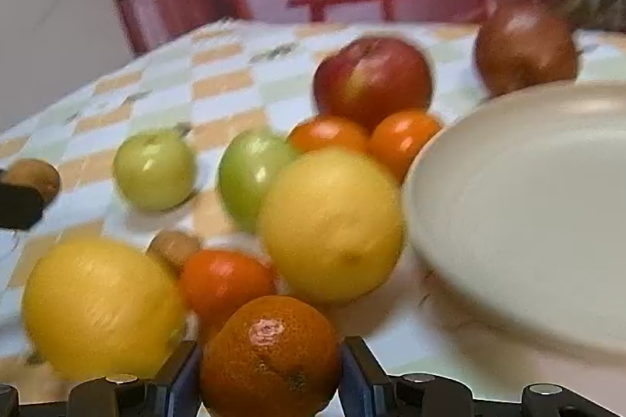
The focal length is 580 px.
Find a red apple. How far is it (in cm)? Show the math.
Location: (377, 78)
Opposite edges: (316, 104), (427, 60)
Size in pixels = √((427 - 316)² + (104 - 60)²) = 119 px
Real size ≈ 6.4 cm
Distance = focal length · real size / size in pixels = 580 · 6.4 / 119 = 31.2 cm
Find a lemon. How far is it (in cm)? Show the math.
Location: (329, 222)
Opposite edges: (299, 159), (371, 290)
Size in pixels = √((371 - 299)² + (290 - 159)²) = 149 px
Real size ≈ 5.4 cm
Distance = focal length · real size / size in pixels = 580 · 5.4 / 149 = 21.0 cm
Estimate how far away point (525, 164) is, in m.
0.262
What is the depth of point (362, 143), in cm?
28.4
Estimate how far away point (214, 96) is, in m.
0.473
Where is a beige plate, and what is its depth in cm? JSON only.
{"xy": [624, 218], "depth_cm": 21.1}
